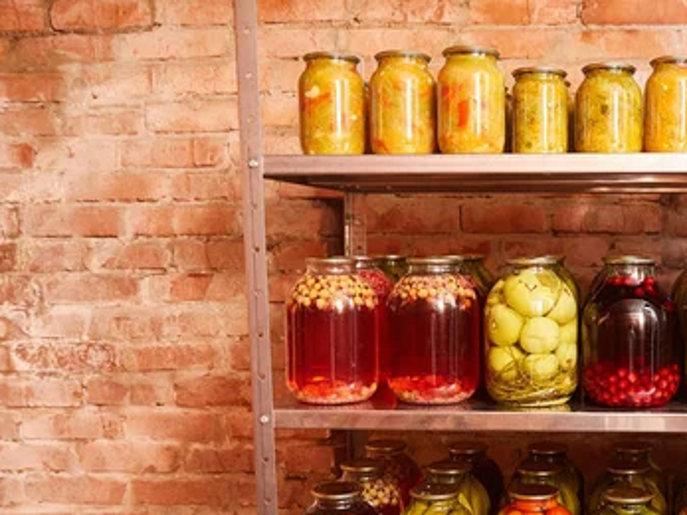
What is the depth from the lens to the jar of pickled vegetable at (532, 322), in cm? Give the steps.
Opposite edges: (531, 257), (531, 407)
True span across the line of sight: about 23.3 cm
Span in the image = 407 - 257 = 150 px
Focal length: about 1090 px
Depth = focal length * true span / span in the image = 1090 * 23.3 / 150 = 169.3 cm
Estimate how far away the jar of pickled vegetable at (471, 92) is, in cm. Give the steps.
Opposite edges: (471, 46), (471, 154)
True span across the line of sight: about 16.2 cm
Span in the image = 154 - 46 = 108 px
Depth = focal length * true span / span in the image = 1090 * 16.2 / 108 = 163.5 cm
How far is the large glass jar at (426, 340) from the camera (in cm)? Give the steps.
Opposite edges: (432, 257), (431, 405)
True span across the line of sight: about 23.3 cm
Span in the image = sqrt((432 - 431)^2 + (405 - 257)^2) = 148 px
Depth = focal length * true span / span in the image = 1090 * 23.3 / 148 = 171.6 cm
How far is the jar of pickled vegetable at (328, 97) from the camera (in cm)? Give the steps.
Opposite edges: (332, 52), (332, 155)
True span across the line of sight: about 15.6 cm
Span in the image = 155 - 52 = 103 px
Depth = focal length * true span / span in the image = 1090 * 15.6 / 103 = 165.1 cm
